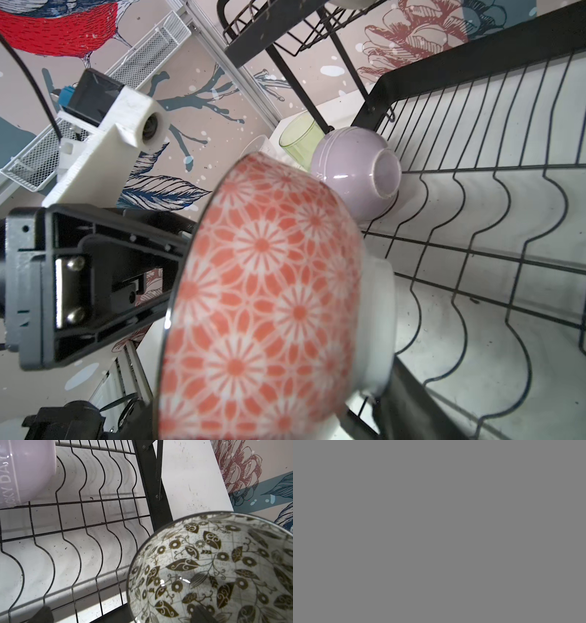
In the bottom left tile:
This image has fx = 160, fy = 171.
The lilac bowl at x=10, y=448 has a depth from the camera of 108 mm.
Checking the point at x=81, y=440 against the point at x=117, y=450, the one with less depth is the point at x=81, y=440.
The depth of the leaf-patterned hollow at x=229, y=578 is 161 mm.
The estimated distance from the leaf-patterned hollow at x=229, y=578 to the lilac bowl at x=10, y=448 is 210 mm.
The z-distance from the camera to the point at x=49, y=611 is 88 mm.
